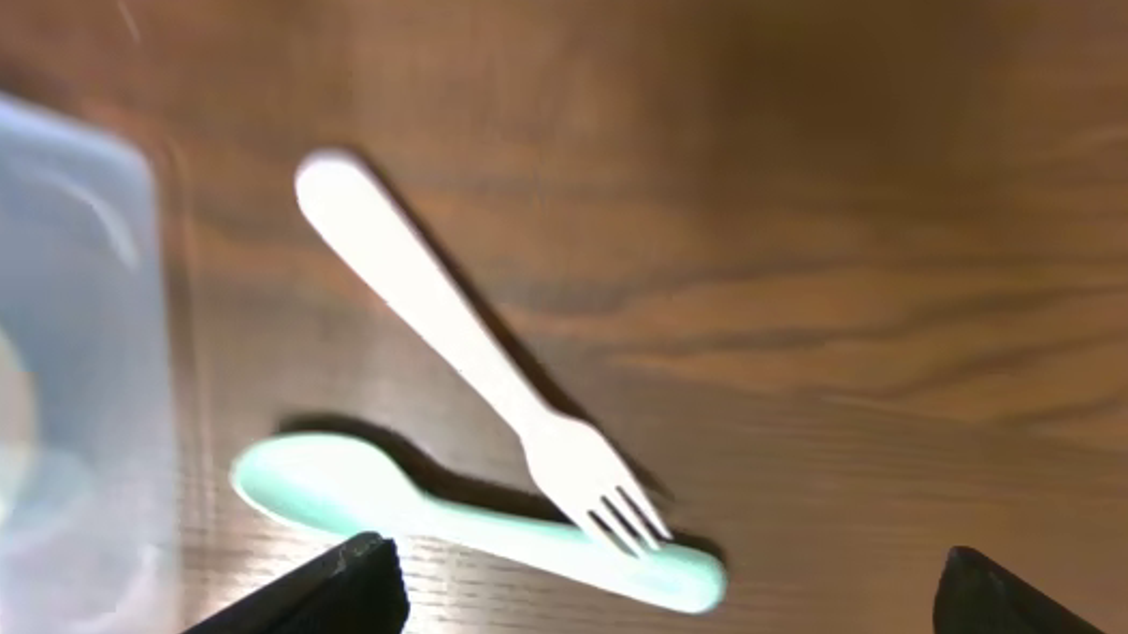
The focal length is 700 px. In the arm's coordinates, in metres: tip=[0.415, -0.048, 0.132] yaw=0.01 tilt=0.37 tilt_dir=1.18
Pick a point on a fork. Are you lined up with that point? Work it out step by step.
Fork: pixel (473, 357)
Going straight down, the gripper lands at: (599, 410)
Offset right in the picture ≈ -0.041 m
Offset up in the picture ≈ 0.018 m
Picture right, in the arm's axes = (cos(yaw), sin(yaw)) = (cos(0.01), sin(0.01)) = (1.000, 0.010)
Picture up, in the arm's axes = (-sin(yaw), cos(yaw)) = (-0.010, 1.000)
Move = offset right × picture right + offset up × picture up = -0.041 × (1.000, 0.010) + 0.018 × (-0.010, 1.000) = (-0.041, 0.018) m
New position = tip + move = (0.415, -0.048) + (-0.041, 0.018) = (0.374, -0.030) m
Distance to move = √((-0.041)² + 0.018²) = 0.045 m
Lined up (within 0.02 m)? 0.045 ≥ 0.02, so no
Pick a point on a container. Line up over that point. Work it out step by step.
Container: pixel (63, 390)
Going straight down, the gripper lands at: (599, 410)
Offset right in the picture ≈ -0.165 m
Offset up in the picture ≈ 0.010 m
Picture right, in the arm's axes = (cos(yaw), sin(yaw)) = (cos(0.01), sin(0.01)) = (1.000, 0.010)
Picture up, in the arm's axes = (-sin(yaw), cos(yaw)) = (-0.010, 1.000)
Move = offset right × picture right + offset up × picture up = -0.165 × (1.000, 0.010) + 0.010 × (-0.010, 1.000) = (-0.165, 0.008) m
New position = tip + move = (0.415, -0.048) + (-0.165, 0.008) = (0.250, -0.040) m
Distance to move = √((-0.165)² + 0.008²) = 0.165 m
Lined up to begin with (within 0.02 m)? 0.165 ≥ 0.02, so no
